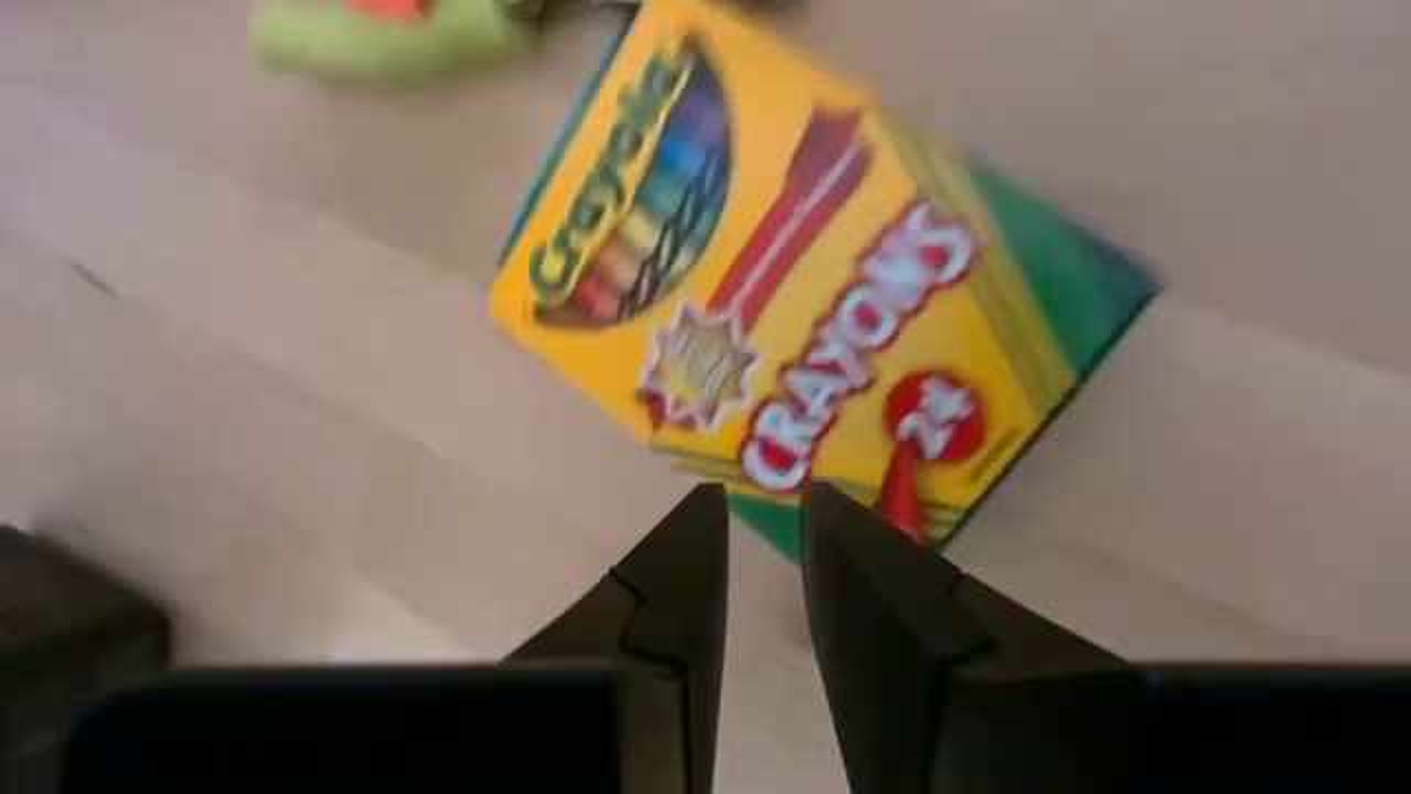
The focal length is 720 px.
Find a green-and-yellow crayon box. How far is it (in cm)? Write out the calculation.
Position in the image: (770, 309)
Edges: (554, 145), (1024, 449)
Size in the image = √((1024 − 554)² + (449 − 145)²) = 560 px
True size ≈ 9.7 cm
Distance = focal length × true size / size in the image = 720 × 9.7 / 560 = 12.5 cm
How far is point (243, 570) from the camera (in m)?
0.220
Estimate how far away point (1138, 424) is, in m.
0.127
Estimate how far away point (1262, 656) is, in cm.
12.4
